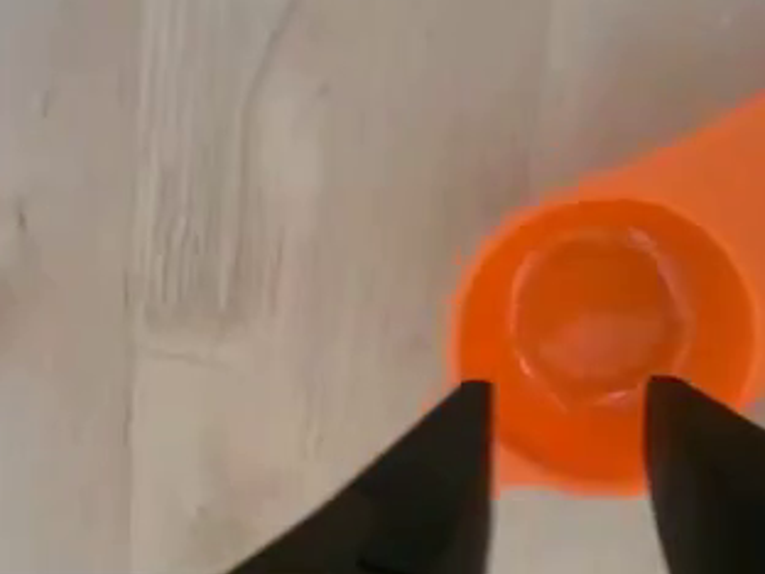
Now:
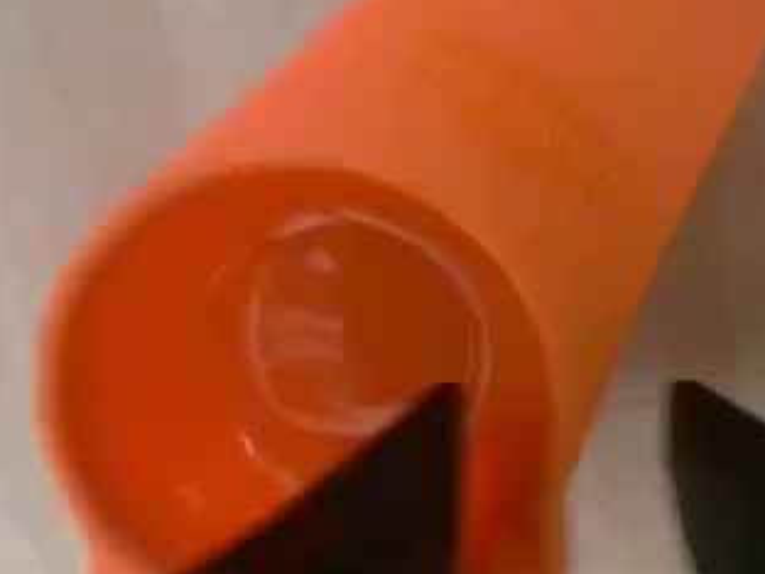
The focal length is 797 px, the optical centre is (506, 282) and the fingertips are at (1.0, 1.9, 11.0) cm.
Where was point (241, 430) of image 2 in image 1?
[518, 354]
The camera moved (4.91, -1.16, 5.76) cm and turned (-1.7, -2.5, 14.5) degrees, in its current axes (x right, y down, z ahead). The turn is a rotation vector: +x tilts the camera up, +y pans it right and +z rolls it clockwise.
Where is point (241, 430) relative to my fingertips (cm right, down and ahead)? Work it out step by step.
Match in image 1: (518, 354)
Lens distortion: small
Without the rotation = (518, 354) rotated by (1.7, 2.5, -14.5) degrees = (567, 321)
Shift in x = 567 - 241 = 326 px
Pixels from centre = 567 - 506 = 61 px
Depth = (focal length * move right - pixels from centre * move ahead) / shift = (797 * 4.91 - 61 * 5.76) / 326 = (3913.27 - 351.36) / 326 = 3561.91 / 326 = 10.9 cm
Right of the camera = (x - centre x) * depth / focal length = (241 - 506) * 10.9 / 797 = -3.6 cm
Down from the camera = (y - centre y) * depth / focal length = (430 - 282) * 10.9 / 797 = 2.0 cm
From the fingertips = (right, down, depth) - fingertips = (-3.6, 2.0, 10.9) - (1.0, 1.9, 11.0) = (-4.6, 0.1, -0.1) cm
Between the fingers? maybe
